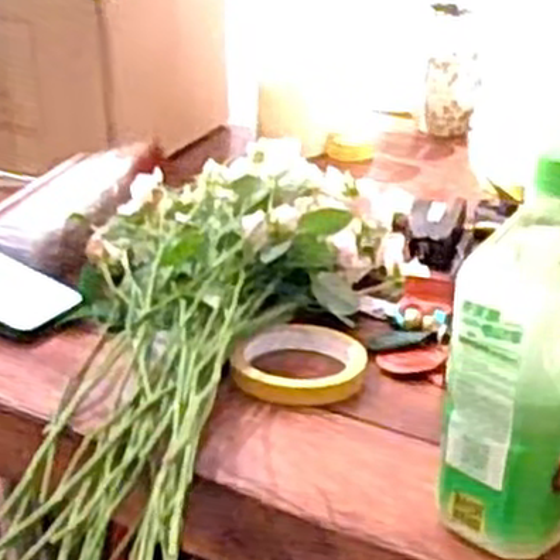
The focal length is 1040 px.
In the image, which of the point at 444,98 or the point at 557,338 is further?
the point at 444,98

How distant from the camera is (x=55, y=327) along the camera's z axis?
2.638 ft

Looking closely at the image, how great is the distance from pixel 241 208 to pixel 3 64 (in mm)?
402

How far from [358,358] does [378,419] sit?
0.228 ft

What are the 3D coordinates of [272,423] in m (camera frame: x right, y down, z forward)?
(-0.005, 0.096, 0.692)

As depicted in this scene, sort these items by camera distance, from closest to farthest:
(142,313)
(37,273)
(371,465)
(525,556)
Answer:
1. (525,556)
2. (371,465)
3. (142,313)
4. (37,273)

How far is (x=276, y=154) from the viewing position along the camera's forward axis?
894 mm

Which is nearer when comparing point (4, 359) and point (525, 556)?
point (525, 556)

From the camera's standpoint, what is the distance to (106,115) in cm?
108.1

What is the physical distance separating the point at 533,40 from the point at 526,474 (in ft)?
2.540

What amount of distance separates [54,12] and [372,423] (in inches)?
22.04

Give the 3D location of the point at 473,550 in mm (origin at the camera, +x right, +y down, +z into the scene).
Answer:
(109, 152, 569)

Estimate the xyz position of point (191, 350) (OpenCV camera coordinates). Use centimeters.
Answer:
(-6.0, 4.8, 71.2)

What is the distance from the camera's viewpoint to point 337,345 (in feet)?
2.521

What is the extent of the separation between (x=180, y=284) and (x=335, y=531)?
253 mm

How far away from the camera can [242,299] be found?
0.757 meters

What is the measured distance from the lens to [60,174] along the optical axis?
0.990 meters

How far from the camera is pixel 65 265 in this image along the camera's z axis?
2.956ft

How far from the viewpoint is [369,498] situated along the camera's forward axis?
2.011 feet

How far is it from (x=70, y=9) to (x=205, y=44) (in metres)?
0.256

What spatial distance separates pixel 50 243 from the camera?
0.900 metres

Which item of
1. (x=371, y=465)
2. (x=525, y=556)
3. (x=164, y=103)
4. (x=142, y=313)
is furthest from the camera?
(x=164, y=103)

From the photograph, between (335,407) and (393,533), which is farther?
(335,407)
